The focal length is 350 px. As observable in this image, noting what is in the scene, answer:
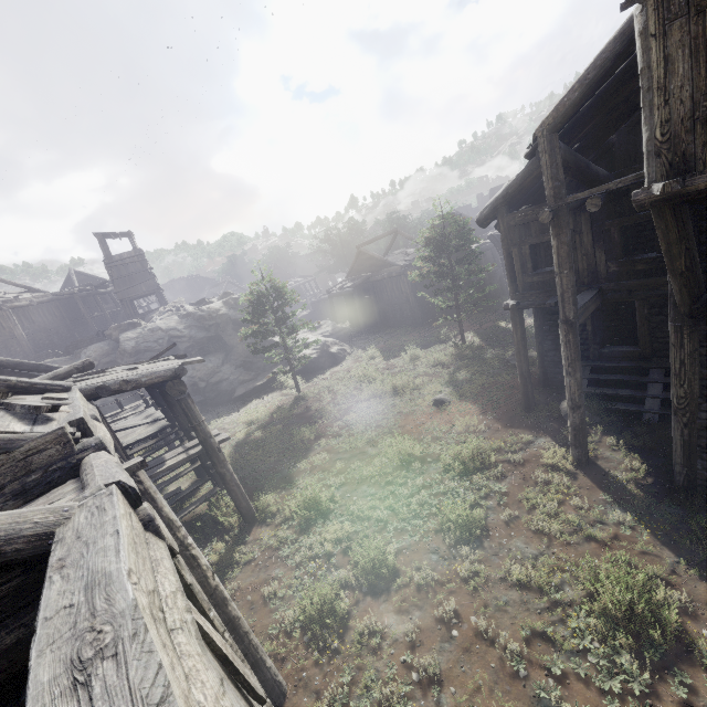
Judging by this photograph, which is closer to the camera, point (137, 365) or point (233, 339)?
point (137, 365)

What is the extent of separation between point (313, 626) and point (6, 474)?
20.8ft

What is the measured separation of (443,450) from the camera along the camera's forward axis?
12711mm

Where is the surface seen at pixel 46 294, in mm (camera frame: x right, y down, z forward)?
(-29132, -5616, 33594)

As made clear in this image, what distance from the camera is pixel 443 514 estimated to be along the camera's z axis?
9781mm

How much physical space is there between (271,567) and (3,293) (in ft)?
125

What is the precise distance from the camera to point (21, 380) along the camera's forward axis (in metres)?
7.87

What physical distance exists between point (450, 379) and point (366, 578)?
1175 centimetres

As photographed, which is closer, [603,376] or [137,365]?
[137,365]

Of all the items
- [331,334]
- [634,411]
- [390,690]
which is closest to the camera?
[390,690]

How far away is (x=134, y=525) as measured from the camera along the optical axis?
2.61 metres

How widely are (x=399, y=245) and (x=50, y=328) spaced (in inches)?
1676

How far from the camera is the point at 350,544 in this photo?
31.5 feet

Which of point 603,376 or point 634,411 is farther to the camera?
point 603,376

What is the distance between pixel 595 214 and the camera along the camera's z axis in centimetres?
984

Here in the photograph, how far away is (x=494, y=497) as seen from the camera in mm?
9906

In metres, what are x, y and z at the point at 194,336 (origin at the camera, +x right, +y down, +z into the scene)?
(-11.58, -1.25, 25.81)

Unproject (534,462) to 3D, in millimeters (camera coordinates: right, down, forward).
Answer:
(5560, 3350, 10883)

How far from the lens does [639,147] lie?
1202cm

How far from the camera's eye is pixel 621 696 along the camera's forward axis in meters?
5.21

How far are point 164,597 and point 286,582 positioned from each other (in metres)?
7.94

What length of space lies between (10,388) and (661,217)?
1284cm

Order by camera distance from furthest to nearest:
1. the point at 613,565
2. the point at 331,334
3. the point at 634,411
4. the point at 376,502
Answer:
the point at 331,334
the point at 634,411
the point at 376,502
the point at 613,565
